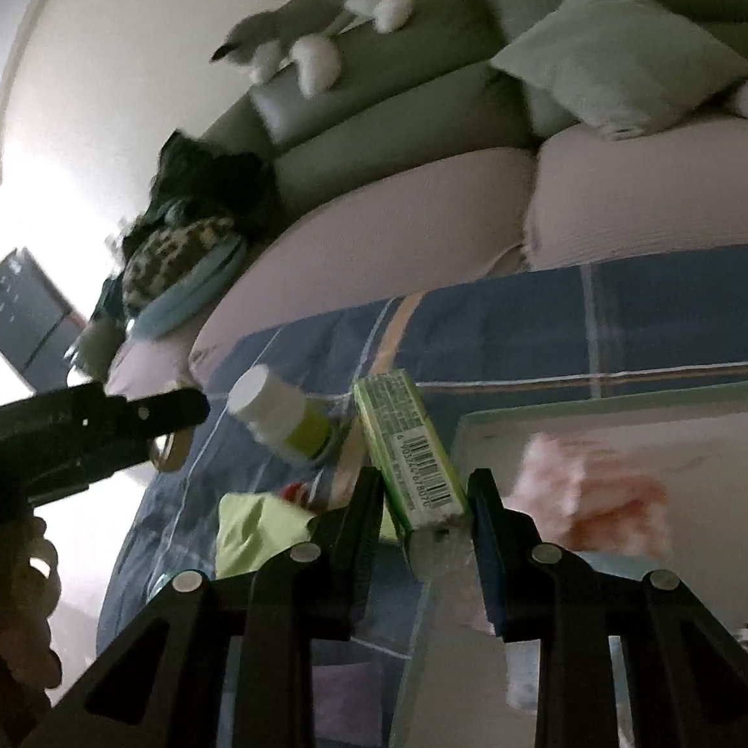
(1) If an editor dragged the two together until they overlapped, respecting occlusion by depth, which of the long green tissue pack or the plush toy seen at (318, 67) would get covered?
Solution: The plush toy
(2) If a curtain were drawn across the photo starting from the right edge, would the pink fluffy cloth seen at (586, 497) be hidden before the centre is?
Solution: Yes
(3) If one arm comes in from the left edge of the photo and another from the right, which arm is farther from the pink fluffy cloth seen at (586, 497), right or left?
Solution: Left
